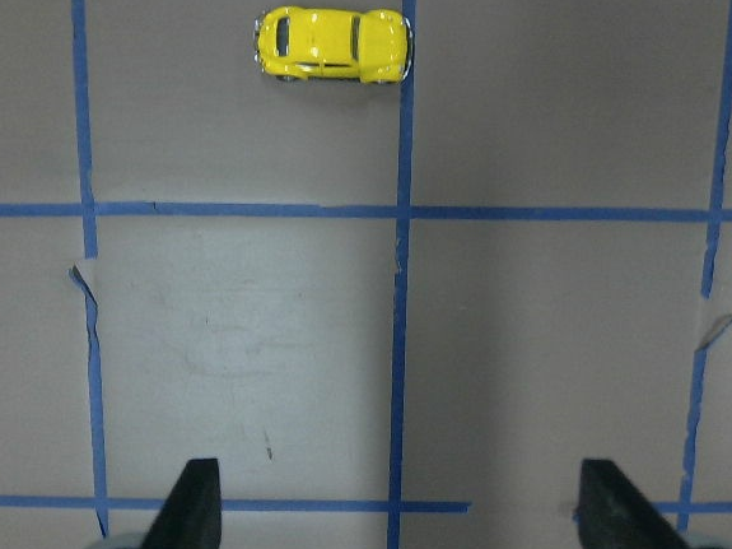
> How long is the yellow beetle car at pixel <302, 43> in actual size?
About 0.114 m.
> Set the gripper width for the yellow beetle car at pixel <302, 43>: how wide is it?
About 0.045 m.
